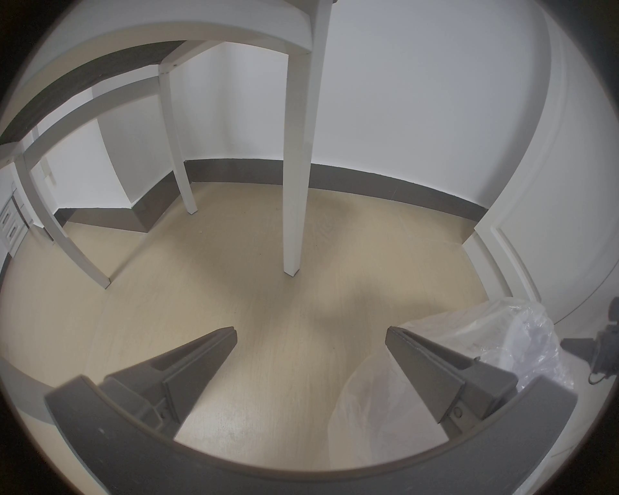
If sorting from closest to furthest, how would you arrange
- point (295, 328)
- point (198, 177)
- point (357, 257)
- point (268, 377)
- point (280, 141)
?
point (268, 377)
point (295, 328)
point (357, 257)
point (280, 141)
point (198, 177)

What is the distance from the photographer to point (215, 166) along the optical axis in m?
0.520

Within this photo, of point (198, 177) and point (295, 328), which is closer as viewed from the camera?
point (295, 328)

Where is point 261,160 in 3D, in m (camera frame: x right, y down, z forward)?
(-0.162, -0.296, 0.511)

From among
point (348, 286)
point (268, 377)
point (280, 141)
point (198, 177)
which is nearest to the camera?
point (268, 377)

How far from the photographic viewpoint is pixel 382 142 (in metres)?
0.448

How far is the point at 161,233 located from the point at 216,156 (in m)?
0.322

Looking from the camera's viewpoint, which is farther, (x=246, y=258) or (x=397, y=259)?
(x=397, y=259)

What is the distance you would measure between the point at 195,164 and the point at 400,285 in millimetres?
772

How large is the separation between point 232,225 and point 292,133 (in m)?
0.344

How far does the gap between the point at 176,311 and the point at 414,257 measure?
1.970ft

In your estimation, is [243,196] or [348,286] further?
[243,196]

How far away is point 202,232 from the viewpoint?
40.4 centimetres

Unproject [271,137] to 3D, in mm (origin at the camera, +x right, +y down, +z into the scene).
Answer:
(-117, -347, 456)

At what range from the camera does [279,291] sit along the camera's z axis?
1.078ft

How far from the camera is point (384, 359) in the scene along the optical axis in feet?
0.802

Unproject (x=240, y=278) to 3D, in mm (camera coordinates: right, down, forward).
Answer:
(-146, 64, 335)

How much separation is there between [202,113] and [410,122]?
650 mm

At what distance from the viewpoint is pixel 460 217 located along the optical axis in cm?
63.1

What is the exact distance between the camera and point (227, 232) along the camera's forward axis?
41.2 centimetres

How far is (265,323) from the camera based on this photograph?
282 mm

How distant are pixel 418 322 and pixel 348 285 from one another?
179 mm

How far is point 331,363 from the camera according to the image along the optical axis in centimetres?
24.9
